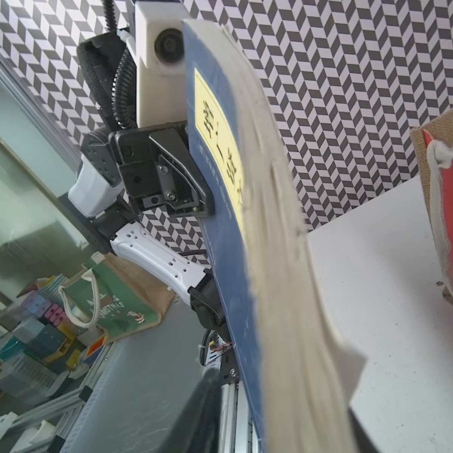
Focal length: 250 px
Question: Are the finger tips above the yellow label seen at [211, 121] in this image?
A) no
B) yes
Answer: A) no

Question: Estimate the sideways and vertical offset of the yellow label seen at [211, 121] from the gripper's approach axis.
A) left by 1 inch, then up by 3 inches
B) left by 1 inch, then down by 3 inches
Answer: A) left by 1 inch, then up by 3 inches

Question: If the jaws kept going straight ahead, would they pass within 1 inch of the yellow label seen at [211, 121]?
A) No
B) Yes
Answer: A) No

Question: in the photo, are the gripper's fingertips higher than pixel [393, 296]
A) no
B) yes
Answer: A) no

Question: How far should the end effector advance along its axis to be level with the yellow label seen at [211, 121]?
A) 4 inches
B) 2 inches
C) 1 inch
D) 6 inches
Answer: B) 2 inches

